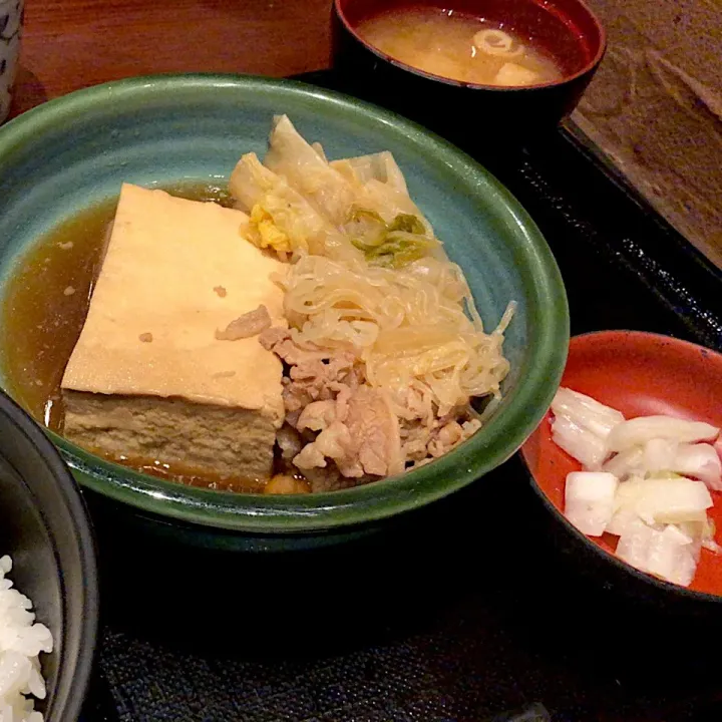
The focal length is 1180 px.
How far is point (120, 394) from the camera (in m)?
0.326
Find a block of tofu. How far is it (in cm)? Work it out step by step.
Pixel: (175, 343)
Edges: (171, 197), (182, 473)
Span in the image = sqrt((182 - 171)^2 + (473 - 197)^2) = 276 px
True span: about 8.0 cm
Depth = focal length * true span / span in the image = 1180 * 8.0 / 276 = 34.2 cm
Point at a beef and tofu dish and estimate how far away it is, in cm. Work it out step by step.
Pixel: (256, 329)
Edges: (3, 325), (504, 329)
Span in the image = sqrt((504 - 3)^2 + (329 - 325)^2) = 501 px
True span: about 14.9 cm
Depth = focal length * true span / span in the image = 1180 * 14.9 / 501 = 35.1 cm
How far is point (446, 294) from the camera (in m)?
0.367
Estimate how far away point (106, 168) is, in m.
0.405
